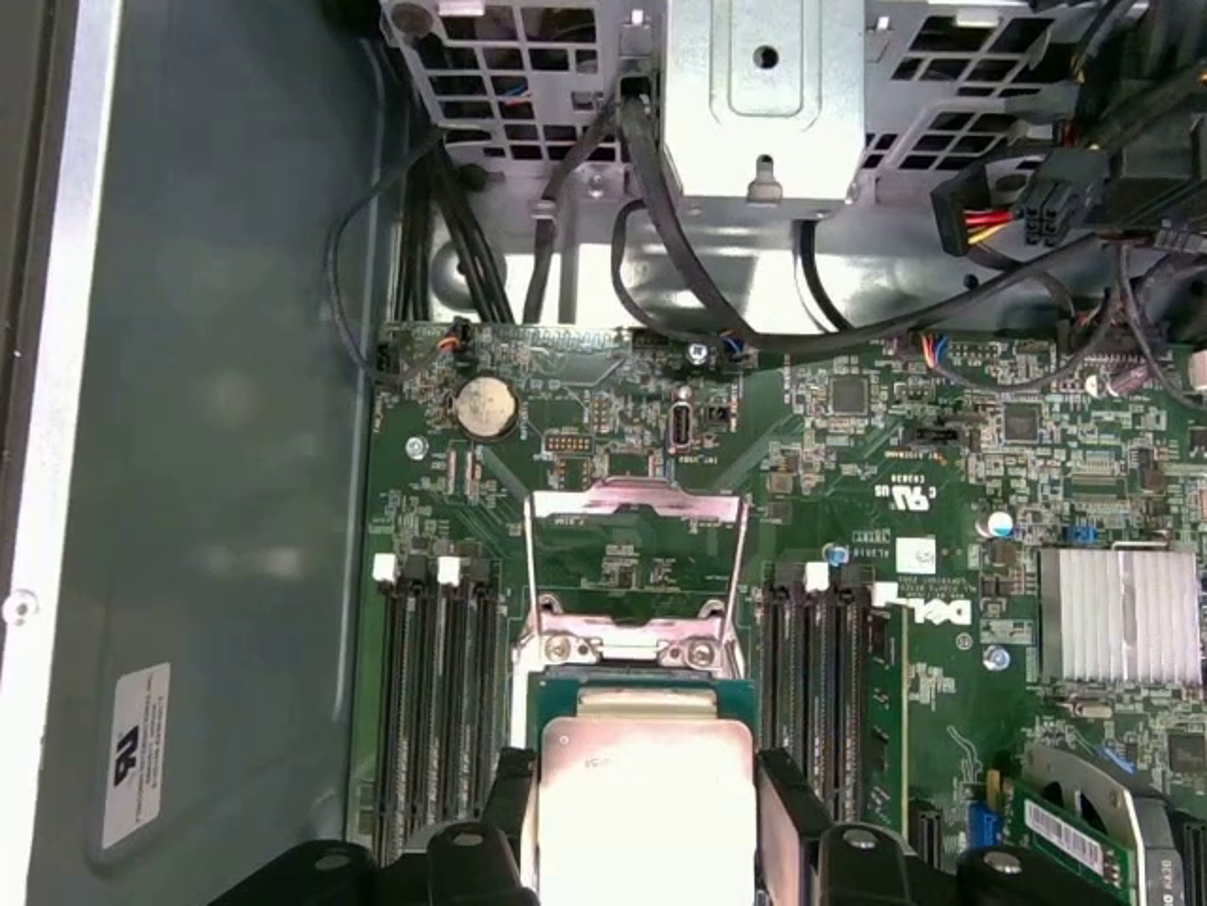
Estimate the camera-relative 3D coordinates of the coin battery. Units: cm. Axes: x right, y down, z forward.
-3.9, -1.9, 25.1

